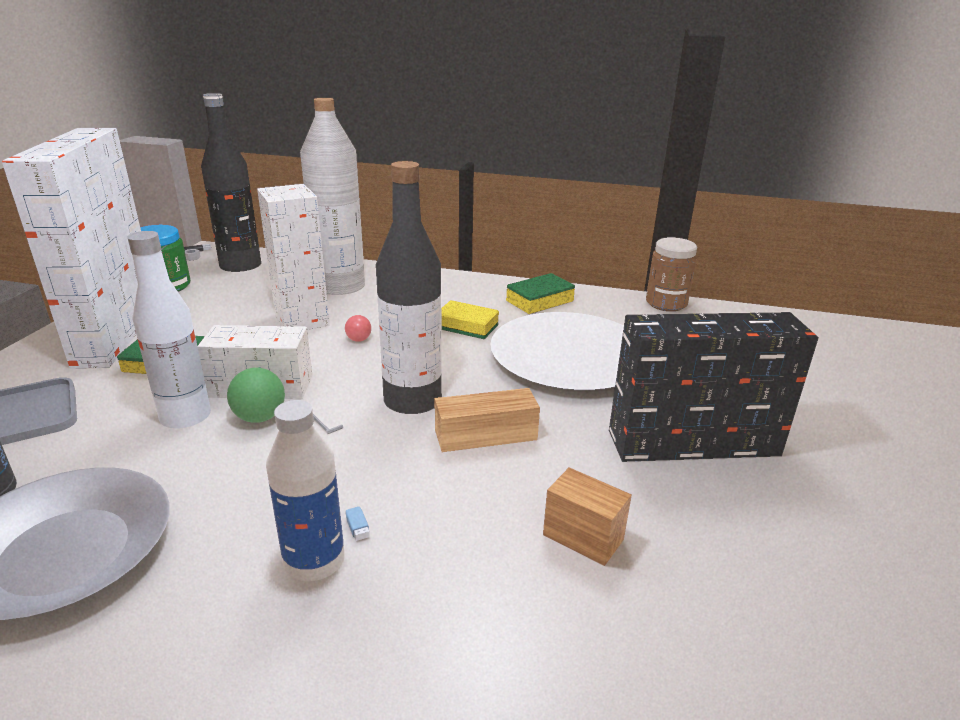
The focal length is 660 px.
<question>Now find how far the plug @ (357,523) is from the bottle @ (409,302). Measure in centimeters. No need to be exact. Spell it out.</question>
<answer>Twenty-five centimetres.</answer>
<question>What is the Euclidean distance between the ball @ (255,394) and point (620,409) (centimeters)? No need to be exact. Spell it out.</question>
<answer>Forty-two centimetres.</answer>
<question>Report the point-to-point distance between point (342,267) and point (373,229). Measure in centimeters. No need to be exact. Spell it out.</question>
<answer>Three hundred fourteen centimetres.</answer>
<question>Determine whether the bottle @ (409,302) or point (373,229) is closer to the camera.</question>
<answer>The bottle @ (409,302).</answer>
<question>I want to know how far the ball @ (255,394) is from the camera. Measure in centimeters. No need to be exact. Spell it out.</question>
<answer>Seventy-seven centimetres.</answer>
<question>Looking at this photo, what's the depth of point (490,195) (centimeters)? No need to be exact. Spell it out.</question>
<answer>Four hundred eighty-eight centimetres.</answer>
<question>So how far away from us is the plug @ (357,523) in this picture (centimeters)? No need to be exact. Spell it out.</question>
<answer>Sixty-five centimetres.</answer>
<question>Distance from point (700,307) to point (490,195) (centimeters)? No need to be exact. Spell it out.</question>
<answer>Three hundred ninety-two centimetres.</answer>
